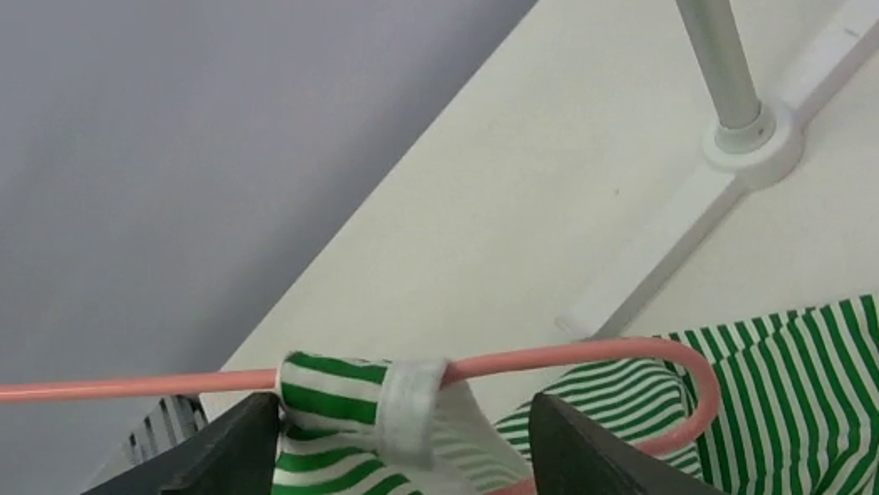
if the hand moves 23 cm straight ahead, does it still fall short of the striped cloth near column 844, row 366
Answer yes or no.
No.
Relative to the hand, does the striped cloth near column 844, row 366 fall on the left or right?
That's right.
